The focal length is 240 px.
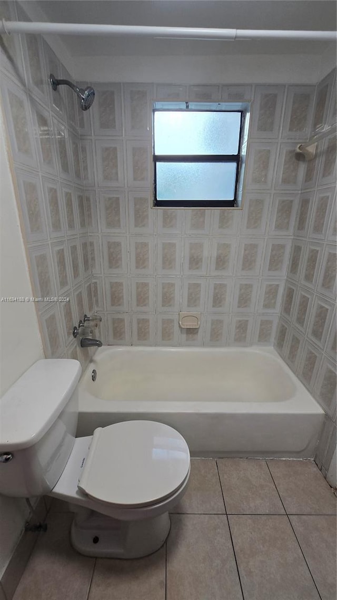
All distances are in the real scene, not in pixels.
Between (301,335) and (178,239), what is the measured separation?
3.22 feet

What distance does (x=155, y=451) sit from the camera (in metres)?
0.96

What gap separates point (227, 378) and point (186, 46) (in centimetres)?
201

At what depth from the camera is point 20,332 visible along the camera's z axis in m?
0.90

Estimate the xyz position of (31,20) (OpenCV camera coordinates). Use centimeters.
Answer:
(-55, -112, 97)

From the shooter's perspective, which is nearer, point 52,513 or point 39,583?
point 39,583

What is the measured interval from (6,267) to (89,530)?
108 cm

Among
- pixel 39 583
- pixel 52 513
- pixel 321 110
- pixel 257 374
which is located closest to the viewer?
pixel 39 583

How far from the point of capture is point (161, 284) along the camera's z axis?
5.68 ft

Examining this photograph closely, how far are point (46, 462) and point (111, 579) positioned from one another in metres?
0.56

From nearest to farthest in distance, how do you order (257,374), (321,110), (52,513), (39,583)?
(39,583) → (52,513) → (321,110) → (257,374)

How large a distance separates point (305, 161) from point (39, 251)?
1.59 metres

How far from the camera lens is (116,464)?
2.99 feet

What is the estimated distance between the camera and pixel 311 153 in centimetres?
137

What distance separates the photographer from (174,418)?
1239 millimetres

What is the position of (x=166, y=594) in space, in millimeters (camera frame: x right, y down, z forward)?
(-7, 1049, 861)

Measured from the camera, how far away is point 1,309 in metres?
0.81

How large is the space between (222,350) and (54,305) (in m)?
1.24

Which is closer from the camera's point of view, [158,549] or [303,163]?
[158,549]

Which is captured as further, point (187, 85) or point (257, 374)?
point (257, 374)

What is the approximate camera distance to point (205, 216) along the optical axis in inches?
62.1

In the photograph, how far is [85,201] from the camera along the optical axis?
1.53 meters

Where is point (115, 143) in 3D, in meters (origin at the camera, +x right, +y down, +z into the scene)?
(-0.32, -0.95, 1.46)
